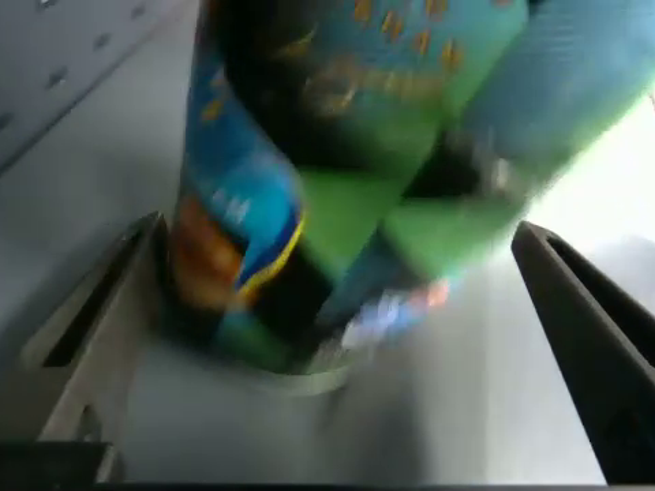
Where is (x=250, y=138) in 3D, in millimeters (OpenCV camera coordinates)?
(-11, -16, 65)

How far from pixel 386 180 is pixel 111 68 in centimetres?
14.0

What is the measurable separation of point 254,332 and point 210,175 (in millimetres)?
36

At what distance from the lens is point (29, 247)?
0.112 metres

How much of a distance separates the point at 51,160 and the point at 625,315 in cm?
15.2

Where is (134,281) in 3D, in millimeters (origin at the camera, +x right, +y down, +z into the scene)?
(-42, 8, 96)

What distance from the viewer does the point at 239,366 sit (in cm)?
10.7

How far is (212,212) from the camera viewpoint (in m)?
0.076

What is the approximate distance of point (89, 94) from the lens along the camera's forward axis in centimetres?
14.8

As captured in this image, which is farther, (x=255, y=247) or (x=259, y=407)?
(x=259, y=407)

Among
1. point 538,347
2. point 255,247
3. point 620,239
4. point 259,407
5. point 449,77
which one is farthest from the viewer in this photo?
point 620,239

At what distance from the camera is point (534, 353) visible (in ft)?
0.471

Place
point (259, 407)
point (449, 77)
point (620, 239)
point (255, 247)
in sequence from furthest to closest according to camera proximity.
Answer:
point (620, 239) > point (259, 407) > point (255, 247) > point (449, 77)

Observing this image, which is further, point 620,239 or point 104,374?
point 620,239

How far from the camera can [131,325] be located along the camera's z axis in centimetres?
9.5

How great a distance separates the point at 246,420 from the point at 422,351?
0.055 m

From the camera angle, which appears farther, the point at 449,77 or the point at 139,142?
the point at 139,142

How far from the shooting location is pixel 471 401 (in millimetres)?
126

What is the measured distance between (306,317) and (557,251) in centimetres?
6.8

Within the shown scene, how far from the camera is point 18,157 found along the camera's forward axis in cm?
12.4

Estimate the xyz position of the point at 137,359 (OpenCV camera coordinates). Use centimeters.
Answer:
(-4.3, 2.6, 10.0)

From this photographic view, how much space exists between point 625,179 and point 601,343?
0.178 metres

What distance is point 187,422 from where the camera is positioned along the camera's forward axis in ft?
0.326
